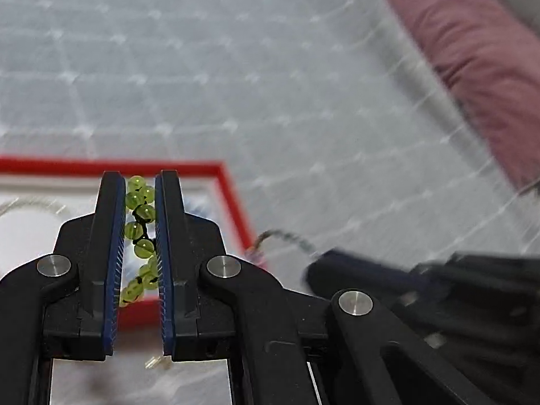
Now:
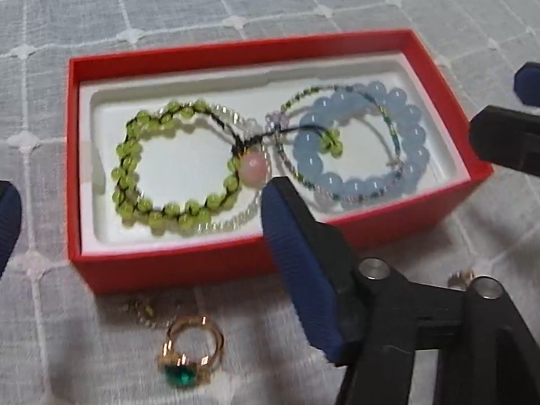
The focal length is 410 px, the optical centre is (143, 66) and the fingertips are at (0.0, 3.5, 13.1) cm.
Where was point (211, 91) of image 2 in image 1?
[53, 192]
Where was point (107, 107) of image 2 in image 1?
out of view
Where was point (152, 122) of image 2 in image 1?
[6, 210]
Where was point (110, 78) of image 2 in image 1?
out of view
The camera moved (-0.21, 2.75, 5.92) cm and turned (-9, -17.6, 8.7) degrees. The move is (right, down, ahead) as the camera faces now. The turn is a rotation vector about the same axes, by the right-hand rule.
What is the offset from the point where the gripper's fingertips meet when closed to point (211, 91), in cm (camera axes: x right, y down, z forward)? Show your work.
Match in image 1: (53, 192)
Lens distortion: too large to triangulate
Depth by eye ≈ 18.2 cm
Right of the camera = (x - centre x) · depth / focal length = (211 - 143) · 18.2 / 410 = 3.0 cm
Down from the camera = (y - centre y) · depth / focal length = (91 - 66) · 18.2 / 410 = 1.1 cm
From the fingertips = (right, down, depth) - fingertips = (3.0, 1.1, 18.2) - (0.0, 3.5, 13.1) = (3.0, -2.4, 5.1) cm
Between the fingers? no
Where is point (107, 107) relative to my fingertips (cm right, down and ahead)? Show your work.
Match in image 1: out of view, so can't triangulate
Depth by eye ≈ 18.0 cm
Right of the camera = (x - centre x) · depth / focal length = (107 - 143) · 18.0 / 410 = -1.6 cm
Down from the camera = (y - centre y) · depth / focal length = (107 - 66) · 18.0 / 410 = 1.8 cm
From the fingertips = (right, down, depth) - fingertips = (-1.6, 1.8, 18.0) - (0.0, 3.5, 13.1) = (-1.6, -1.7, 4.9) cm
Between the fingers? no
